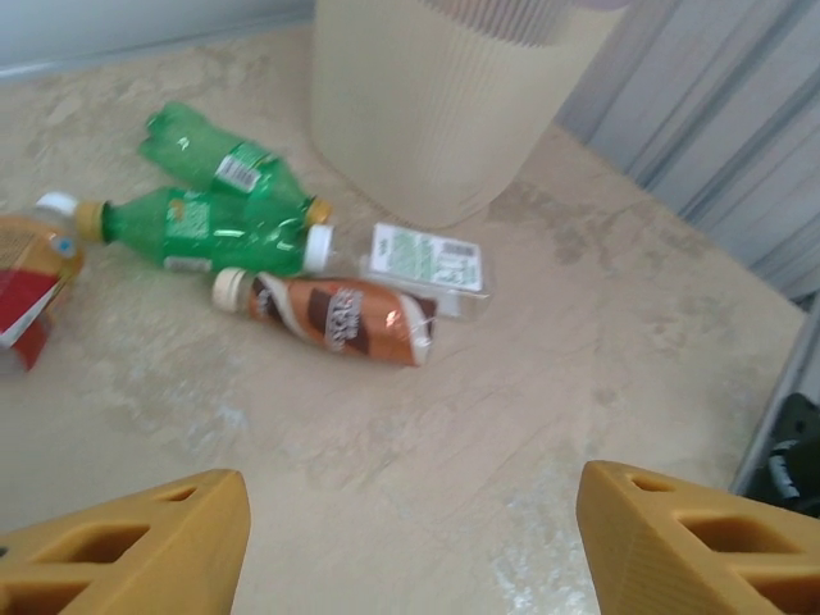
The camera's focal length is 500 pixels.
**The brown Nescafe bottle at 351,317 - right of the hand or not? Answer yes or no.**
No

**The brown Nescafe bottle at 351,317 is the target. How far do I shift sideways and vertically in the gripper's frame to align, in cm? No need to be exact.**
Left 4 cm and down 9 cm

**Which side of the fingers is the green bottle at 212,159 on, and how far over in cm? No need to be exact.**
Left 16 cm

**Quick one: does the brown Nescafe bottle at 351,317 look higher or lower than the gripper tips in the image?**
Higher

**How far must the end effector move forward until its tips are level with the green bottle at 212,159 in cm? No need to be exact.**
34 cm

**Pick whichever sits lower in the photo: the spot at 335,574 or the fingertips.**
The spot at 335,574

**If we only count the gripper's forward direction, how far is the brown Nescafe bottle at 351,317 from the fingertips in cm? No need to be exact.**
24 cm

